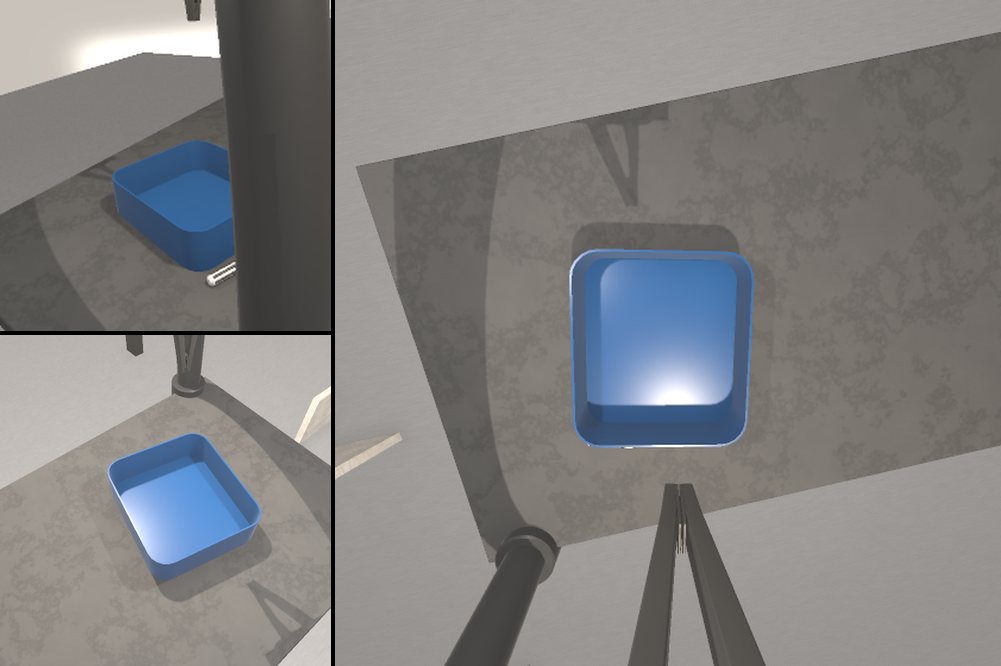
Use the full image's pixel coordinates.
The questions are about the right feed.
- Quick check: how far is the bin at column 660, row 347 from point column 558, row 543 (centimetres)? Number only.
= 36
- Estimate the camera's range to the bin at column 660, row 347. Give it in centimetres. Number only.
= 45
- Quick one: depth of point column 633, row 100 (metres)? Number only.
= 1.18
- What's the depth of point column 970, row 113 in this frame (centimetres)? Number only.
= 43
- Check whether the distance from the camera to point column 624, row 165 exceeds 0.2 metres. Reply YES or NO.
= YES
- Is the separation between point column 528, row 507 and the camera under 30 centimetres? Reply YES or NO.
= NO
